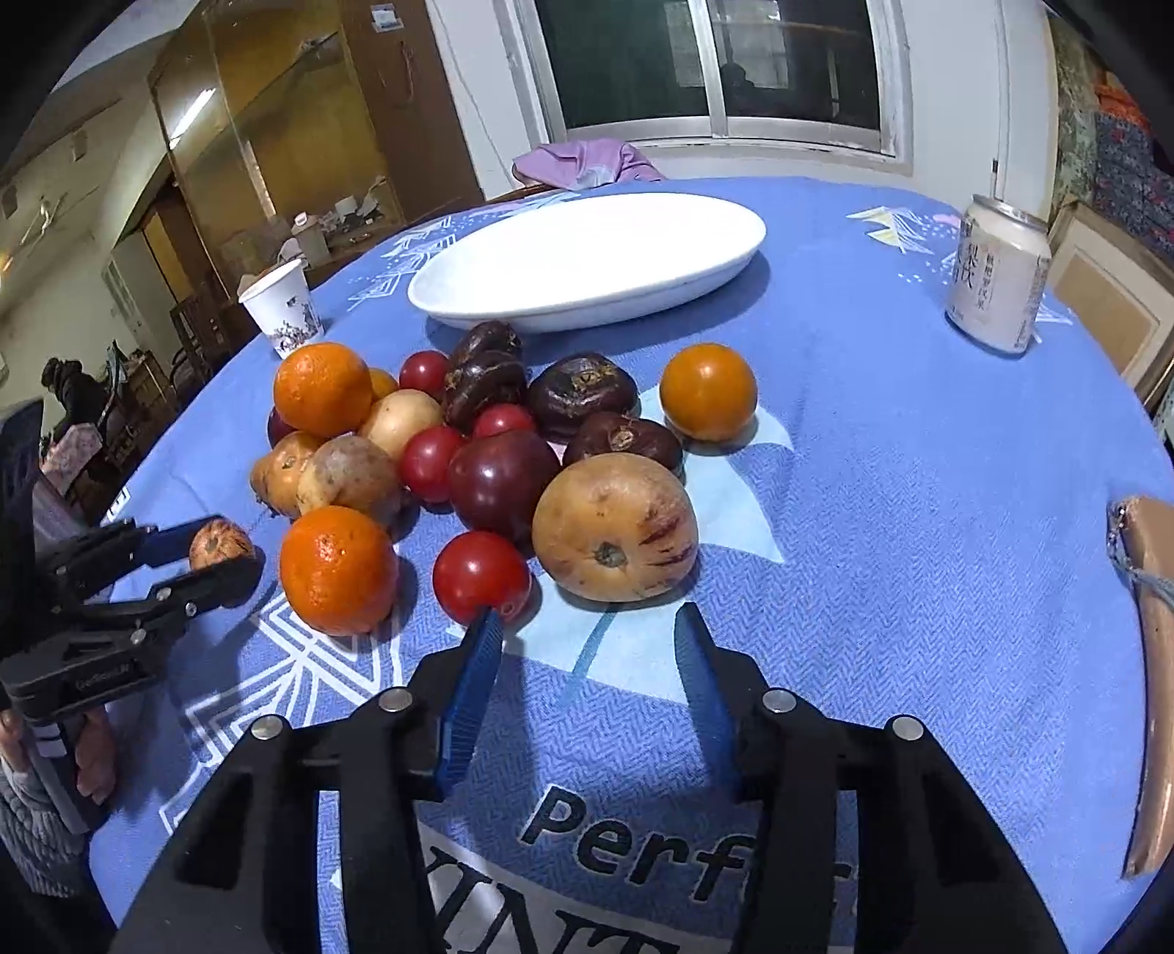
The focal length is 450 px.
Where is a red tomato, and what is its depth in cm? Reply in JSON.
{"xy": [478, 571], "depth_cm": 12.7}
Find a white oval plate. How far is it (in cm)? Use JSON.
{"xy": [601, 260], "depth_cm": 31.6}
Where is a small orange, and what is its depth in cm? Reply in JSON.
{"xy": [340, 564], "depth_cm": 12.6}
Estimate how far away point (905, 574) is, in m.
0.121
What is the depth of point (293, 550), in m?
0.129
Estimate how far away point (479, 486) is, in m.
0.142
